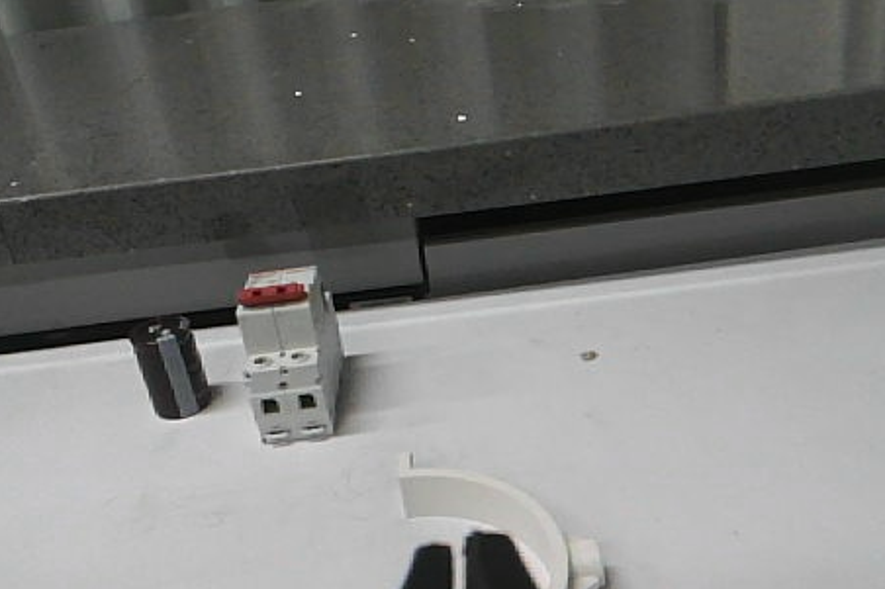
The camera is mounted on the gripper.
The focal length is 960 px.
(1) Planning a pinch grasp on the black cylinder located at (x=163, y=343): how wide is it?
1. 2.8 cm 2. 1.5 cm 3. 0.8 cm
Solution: 1.
